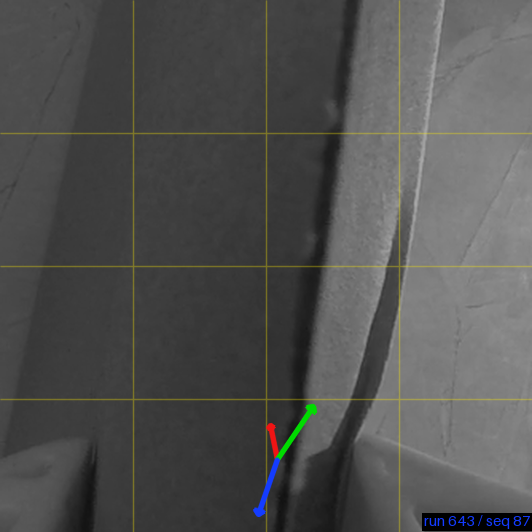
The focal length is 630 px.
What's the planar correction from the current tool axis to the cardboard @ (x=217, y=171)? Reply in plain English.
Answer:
In the plane perpendicular to the gripper's axis, the tool must move to align with the cardboard @ (x=217, y=171) by 0.0 in to the right and 1.8 in up.
